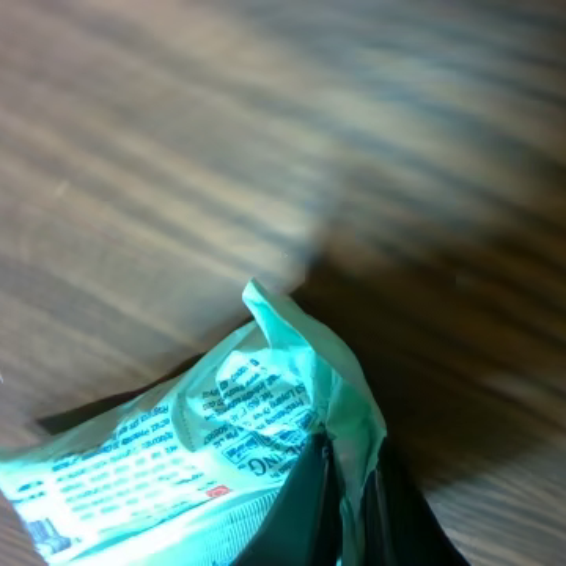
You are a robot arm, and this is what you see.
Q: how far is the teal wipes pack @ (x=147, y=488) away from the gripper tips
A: 5.4 cm
